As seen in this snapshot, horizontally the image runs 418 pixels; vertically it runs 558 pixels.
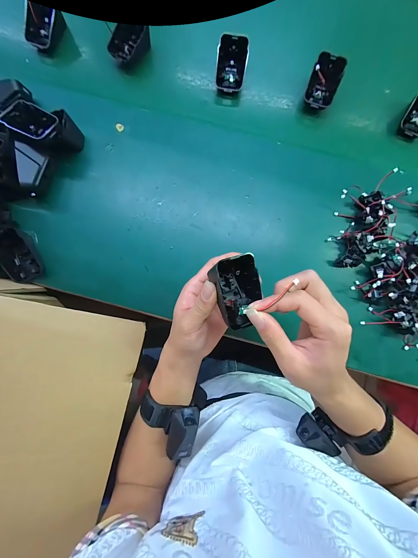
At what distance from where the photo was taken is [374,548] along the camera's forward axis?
0.17 m

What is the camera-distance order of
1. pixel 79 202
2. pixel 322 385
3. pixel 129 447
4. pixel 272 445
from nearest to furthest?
pixel 322 385 < pixel 272 445 < pixel 129 447 < pixel 79 202

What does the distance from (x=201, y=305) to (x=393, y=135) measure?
425mm

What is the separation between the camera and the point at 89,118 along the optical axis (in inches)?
14.81

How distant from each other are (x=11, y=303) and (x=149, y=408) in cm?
20.9

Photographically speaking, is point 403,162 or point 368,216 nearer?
point 368,216

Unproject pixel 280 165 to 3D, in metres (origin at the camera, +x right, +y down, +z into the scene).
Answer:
(0.110, -0.174, 0.370)

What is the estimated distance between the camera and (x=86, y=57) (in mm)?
398

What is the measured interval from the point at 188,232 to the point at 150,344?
17.0cm

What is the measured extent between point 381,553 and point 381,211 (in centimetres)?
34.5

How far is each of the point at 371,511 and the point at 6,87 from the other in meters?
0.64

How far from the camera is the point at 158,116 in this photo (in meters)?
0.37

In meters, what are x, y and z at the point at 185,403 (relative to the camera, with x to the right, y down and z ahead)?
(-0.032, 0.165, 0.321)

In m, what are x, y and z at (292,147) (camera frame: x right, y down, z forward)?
(0.130, -0.204, 0.376)

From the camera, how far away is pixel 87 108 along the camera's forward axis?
381 millimetres

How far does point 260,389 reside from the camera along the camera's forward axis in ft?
1.32

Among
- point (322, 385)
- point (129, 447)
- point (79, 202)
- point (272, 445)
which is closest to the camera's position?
point (322, 385)

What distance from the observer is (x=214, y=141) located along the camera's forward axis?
14.25 inches

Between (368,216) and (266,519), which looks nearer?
(266,519)

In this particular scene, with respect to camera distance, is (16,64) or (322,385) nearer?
(322,385)

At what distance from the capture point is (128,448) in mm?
325

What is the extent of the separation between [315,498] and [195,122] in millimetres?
467

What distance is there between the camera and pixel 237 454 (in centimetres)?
28.8
